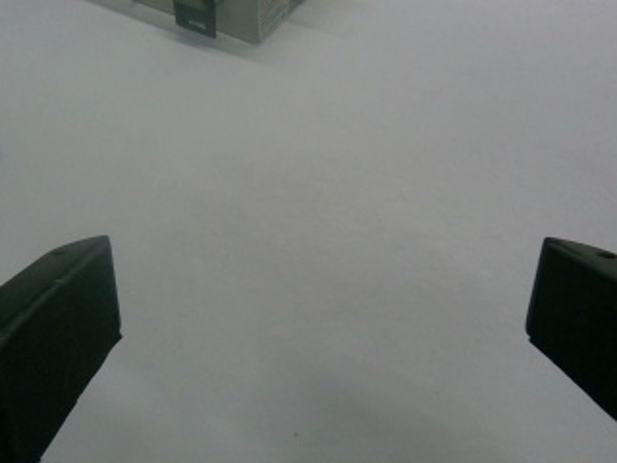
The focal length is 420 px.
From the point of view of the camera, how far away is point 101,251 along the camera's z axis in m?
0.080

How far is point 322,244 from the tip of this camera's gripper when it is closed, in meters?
0.067

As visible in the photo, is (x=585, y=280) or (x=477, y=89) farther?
(x=477, y=89)

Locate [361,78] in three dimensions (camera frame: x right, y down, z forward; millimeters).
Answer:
(29, -86, 238)

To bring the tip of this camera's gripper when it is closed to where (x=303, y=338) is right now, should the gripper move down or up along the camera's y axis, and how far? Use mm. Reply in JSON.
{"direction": "down", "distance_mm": 34}

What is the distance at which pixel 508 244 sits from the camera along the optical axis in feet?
0.611

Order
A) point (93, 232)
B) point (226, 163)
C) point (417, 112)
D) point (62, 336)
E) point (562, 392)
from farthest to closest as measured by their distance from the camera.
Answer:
point (417, 112) > point (226, 163) > point (93, 232) > point (562, 392) > point (62, 336)

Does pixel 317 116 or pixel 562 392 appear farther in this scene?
pixel 317 116

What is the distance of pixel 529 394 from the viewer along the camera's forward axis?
153mm

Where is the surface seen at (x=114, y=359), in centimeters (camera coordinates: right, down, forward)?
(-7.1, 4.7, 14.8)

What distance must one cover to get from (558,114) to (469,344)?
145mm

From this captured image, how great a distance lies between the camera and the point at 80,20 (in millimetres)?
254

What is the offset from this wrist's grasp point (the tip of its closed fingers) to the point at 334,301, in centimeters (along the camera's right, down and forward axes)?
(0.9, 2.1, 5.4)

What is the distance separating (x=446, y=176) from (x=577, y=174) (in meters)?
0.064

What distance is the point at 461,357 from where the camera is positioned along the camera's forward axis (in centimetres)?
15.9

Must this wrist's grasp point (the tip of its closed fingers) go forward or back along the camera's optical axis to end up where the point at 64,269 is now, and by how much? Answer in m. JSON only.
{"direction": "back", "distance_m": 0.042}

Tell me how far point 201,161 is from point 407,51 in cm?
14.4

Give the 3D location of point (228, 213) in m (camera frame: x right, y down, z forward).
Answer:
(-0.036, -0.008, 0.185)

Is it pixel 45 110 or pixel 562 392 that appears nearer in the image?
pixel 562 392

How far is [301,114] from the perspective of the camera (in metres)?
0.220

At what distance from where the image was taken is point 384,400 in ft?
0.487

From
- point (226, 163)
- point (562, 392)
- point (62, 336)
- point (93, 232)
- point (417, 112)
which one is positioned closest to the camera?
point (62, 336)

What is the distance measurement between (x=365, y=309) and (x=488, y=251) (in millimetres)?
61

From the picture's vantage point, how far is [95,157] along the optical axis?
19.6 cm

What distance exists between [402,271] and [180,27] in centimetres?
20.1

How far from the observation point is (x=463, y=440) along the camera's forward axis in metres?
0.144
